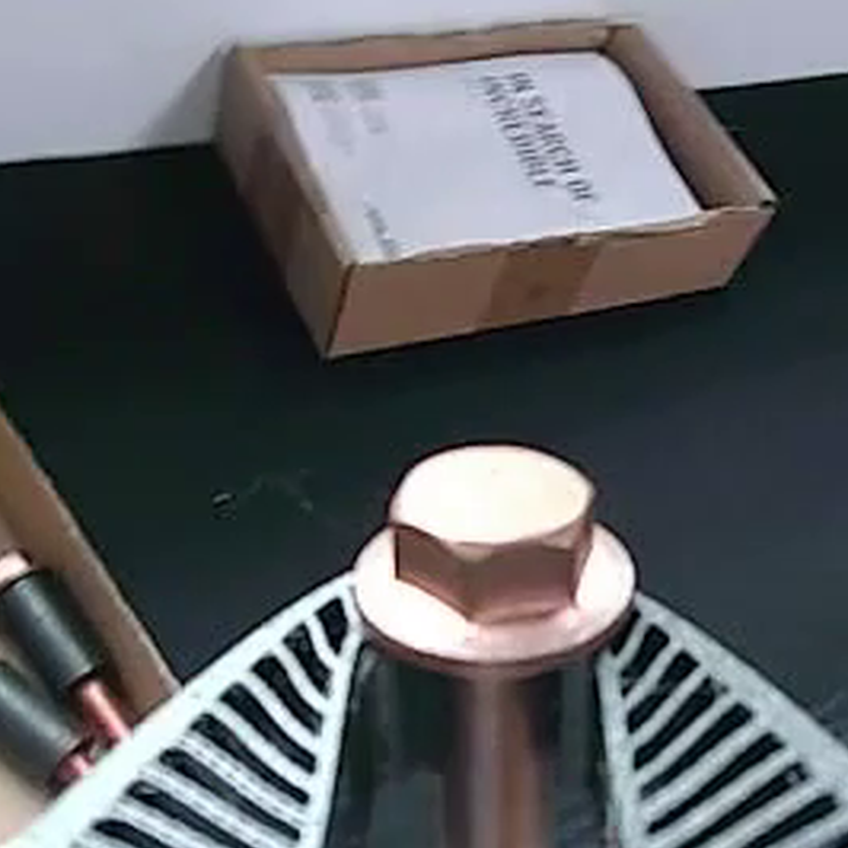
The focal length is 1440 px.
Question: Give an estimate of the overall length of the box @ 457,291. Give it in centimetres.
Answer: around 22.7 centimetres

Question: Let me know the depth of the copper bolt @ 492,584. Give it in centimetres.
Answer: around 11.6 centimetres

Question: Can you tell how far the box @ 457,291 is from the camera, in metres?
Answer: around 0.595 metres

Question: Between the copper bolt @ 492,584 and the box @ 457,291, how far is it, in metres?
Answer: around 0.486 metres

